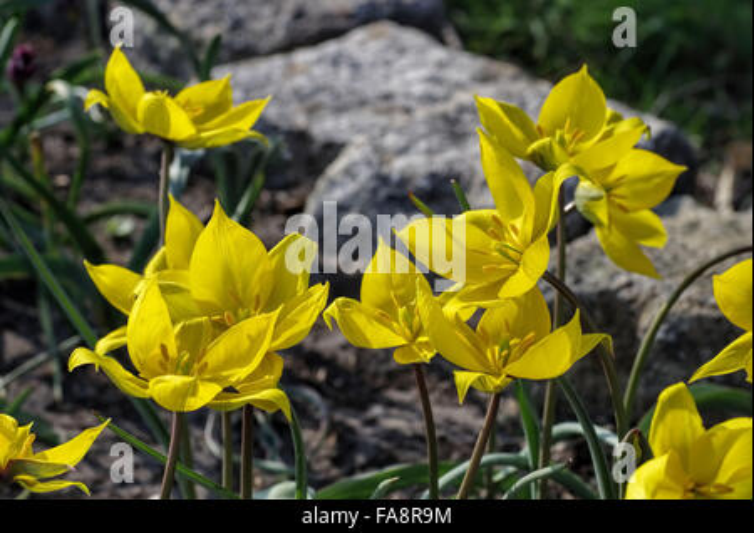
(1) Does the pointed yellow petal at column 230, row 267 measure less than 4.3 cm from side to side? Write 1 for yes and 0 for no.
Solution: 1
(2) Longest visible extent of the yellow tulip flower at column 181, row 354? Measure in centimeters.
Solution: 7.4 cm
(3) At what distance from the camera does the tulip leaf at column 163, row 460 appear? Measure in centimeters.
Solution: 61.1 cm
